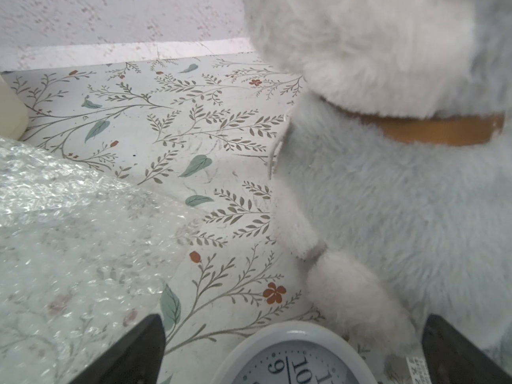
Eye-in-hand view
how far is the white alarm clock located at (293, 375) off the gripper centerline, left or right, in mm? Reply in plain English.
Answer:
Best guess: 1 millimetre to the left.
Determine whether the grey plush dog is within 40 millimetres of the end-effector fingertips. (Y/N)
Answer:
N.
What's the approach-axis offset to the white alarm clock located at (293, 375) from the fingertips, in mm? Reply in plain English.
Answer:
11 millimetres along the approach axis.
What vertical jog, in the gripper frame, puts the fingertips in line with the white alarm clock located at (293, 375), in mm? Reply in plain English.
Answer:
Move 44 millimetres down.
